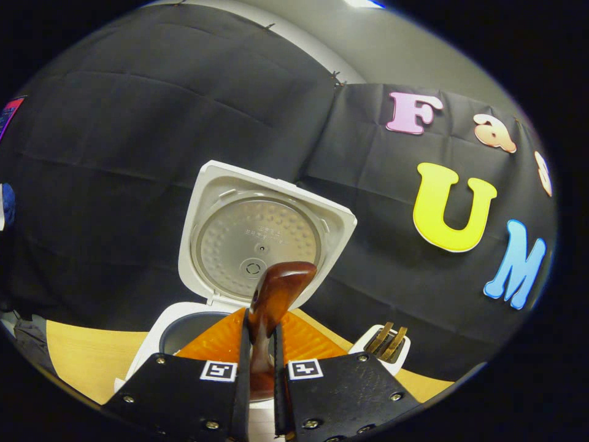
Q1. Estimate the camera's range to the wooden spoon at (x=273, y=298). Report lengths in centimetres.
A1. The camera is separated from the wooden spoon at (x=273, y=298) by 9.3 cm.

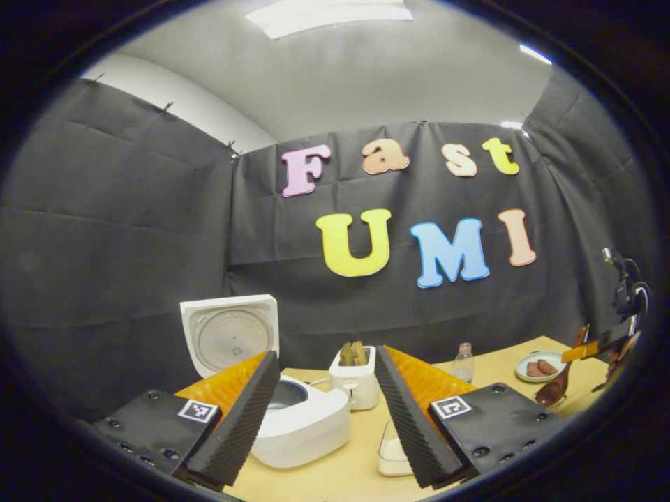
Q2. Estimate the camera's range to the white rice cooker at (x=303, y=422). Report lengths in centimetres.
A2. The camera is separated from the white rice cooker at (x=303, y=422) by 29.3 cm.

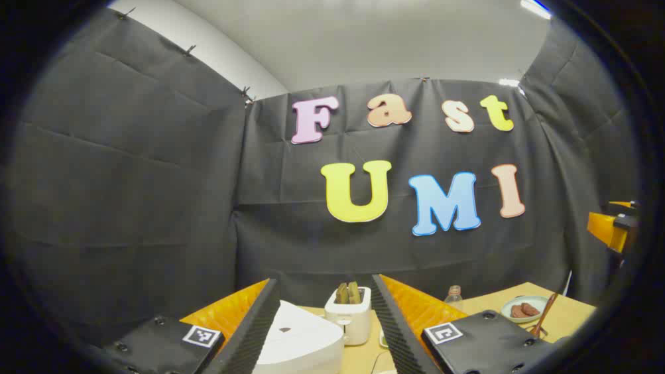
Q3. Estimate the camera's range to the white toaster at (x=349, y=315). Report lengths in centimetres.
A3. The camera is separated from the white toaster at (x=349, y=315) by 51.5 cm.

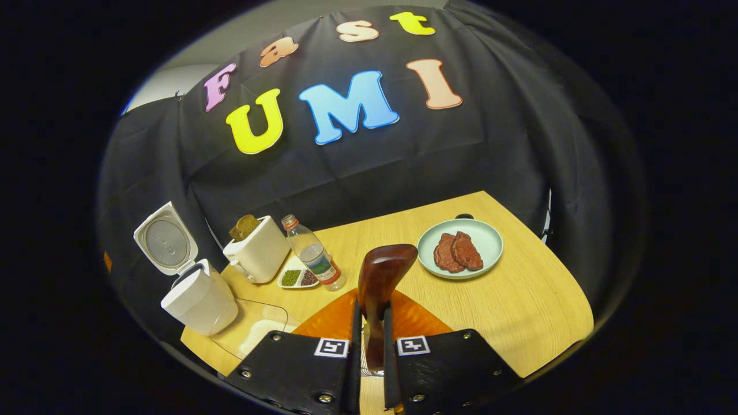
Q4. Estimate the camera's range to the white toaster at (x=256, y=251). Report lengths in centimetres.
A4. The camera is separated from the white toaster at (x=256, y=251) by 48.3 cm.

